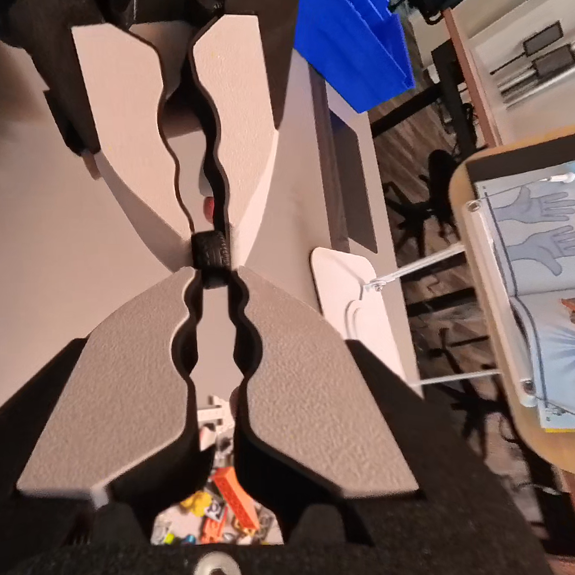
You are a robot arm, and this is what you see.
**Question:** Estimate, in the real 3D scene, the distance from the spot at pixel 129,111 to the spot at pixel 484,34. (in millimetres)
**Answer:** 5737 millimetres

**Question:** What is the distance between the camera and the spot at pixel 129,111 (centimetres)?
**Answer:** 12.9 centimetres

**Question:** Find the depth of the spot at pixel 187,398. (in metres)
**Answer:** 0.076 metres

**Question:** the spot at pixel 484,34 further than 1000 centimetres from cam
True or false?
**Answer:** False

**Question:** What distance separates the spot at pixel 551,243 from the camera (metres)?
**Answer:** 0.443 metres

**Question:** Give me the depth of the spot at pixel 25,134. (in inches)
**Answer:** 10.4 inches

